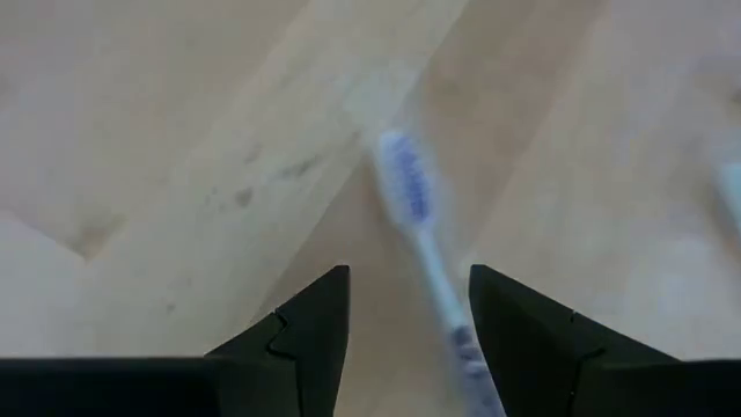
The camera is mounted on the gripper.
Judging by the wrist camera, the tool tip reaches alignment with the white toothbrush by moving up.
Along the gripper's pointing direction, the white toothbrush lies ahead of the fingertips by 2.4cm.
